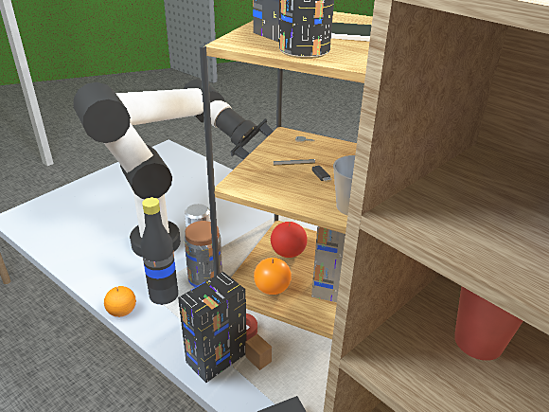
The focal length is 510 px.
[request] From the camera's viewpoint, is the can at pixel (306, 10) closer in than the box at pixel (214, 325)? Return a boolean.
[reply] true
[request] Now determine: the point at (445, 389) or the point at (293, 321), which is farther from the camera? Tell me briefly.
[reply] Farther: the point at (293, 321)
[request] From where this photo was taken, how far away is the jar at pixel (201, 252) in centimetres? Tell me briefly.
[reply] I'd say 100.5 cm.
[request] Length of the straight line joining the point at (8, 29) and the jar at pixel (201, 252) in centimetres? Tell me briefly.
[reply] I get 199.3 cm.
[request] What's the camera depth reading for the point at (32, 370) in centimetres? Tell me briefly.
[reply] Approximately 168.3 cm.
